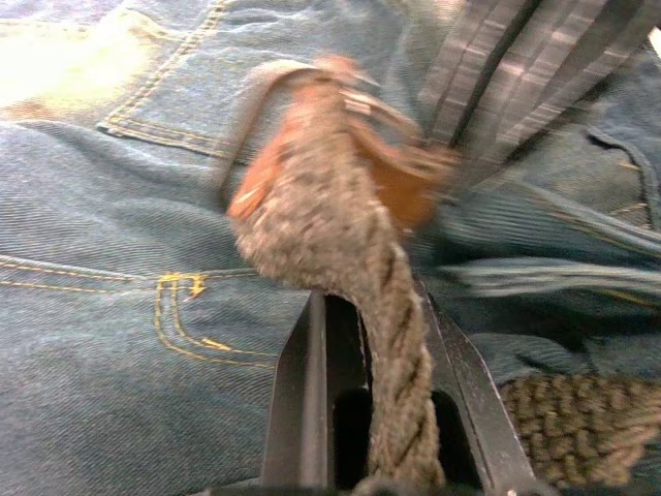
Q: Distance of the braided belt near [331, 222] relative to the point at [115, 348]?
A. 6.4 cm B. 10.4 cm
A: B. 10.4 cm
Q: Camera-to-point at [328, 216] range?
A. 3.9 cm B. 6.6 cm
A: B. 6.6 cm
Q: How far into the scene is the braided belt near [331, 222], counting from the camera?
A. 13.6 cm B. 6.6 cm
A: B. 6.6 cm
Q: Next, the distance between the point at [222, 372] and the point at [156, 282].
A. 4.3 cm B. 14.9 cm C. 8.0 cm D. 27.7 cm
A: A. 4.3 cm
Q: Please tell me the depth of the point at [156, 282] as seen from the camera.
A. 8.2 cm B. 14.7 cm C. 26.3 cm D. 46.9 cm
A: B. 14.7 cm
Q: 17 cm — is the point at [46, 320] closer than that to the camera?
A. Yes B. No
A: A. Yes
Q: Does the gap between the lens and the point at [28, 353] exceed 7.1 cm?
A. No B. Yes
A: B. Yes
